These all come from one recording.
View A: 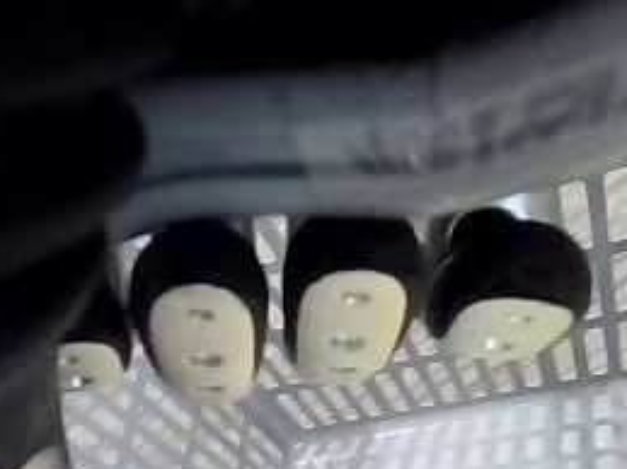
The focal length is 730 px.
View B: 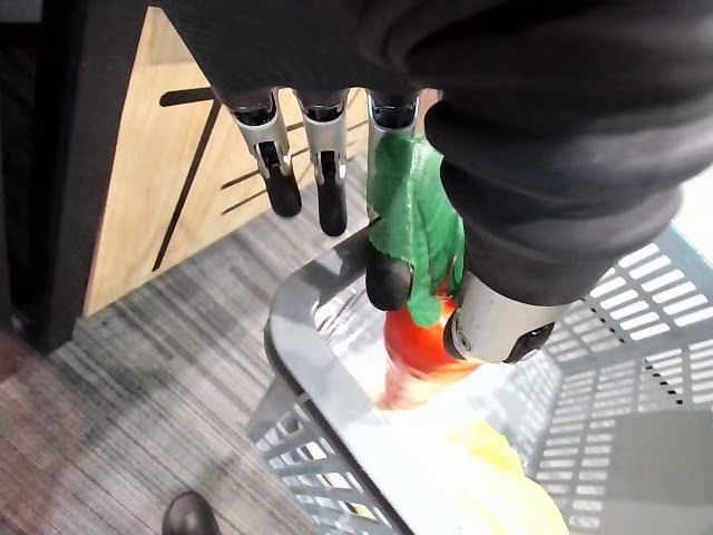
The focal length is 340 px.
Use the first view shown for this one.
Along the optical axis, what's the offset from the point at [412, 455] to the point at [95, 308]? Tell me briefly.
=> Estimated -11.1 inches.
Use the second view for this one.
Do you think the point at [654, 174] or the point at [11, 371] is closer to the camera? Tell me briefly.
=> Should be the point at [654, 174].
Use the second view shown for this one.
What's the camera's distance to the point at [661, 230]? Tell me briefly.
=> About 2.7 inches.
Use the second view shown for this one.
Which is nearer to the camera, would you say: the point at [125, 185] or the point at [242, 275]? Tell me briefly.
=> The point at [125, 185] is the nearer one.
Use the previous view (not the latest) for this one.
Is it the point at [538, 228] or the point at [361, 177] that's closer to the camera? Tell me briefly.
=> The point at [361, 177], it seems.
